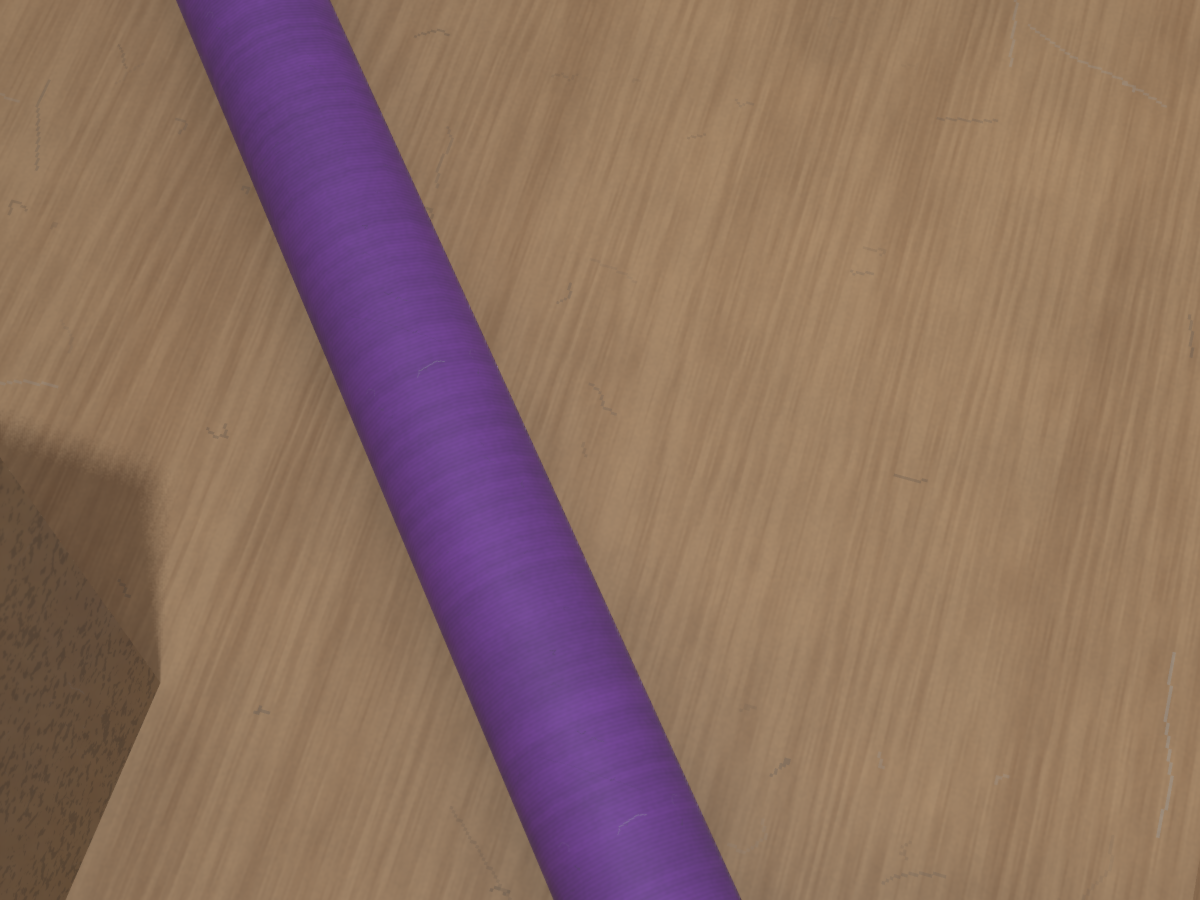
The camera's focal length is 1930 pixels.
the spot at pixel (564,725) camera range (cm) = 27.7
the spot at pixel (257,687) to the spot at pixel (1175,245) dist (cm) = 17.5
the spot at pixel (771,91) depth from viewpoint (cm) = 35.0
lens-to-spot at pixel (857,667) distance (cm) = 30.7
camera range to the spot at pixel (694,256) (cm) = 33.6
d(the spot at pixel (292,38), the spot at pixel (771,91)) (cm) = 8.7
